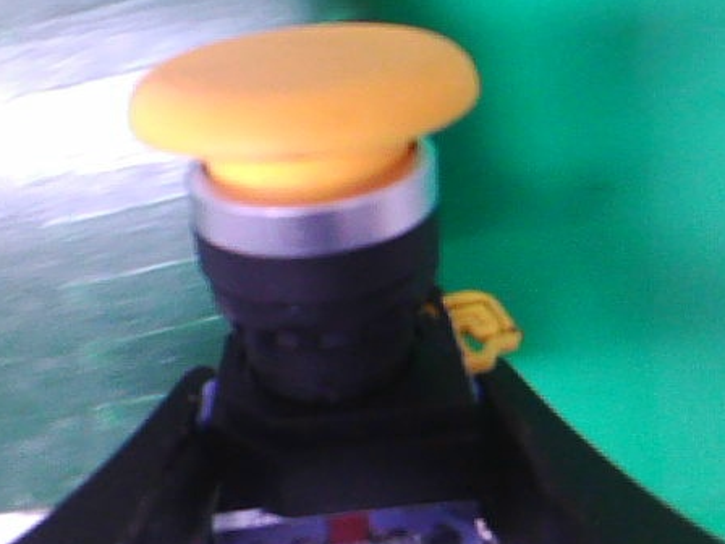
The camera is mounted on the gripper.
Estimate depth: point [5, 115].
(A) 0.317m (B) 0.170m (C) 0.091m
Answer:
(B) 0.170m
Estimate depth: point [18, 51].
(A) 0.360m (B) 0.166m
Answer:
(B) 0.166m
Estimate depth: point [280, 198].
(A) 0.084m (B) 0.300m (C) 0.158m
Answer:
(A) 0.084m
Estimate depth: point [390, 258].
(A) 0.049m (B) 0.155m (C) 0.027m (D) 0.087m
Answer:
(D) 0.087m
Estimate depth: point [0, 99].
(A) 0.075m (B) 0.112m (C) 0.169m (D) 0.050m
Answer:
(C) 0.169m
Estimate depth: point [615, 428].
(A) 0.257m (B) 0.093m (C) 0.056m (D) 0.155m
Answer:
(A) 0.257m
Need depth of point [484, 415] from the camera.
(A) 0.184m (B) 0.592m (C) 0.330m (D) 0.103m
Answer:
(D) 0.103m
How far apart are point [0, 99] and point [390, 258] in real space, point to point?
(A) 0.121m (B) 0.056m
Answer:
(A) 0.121m
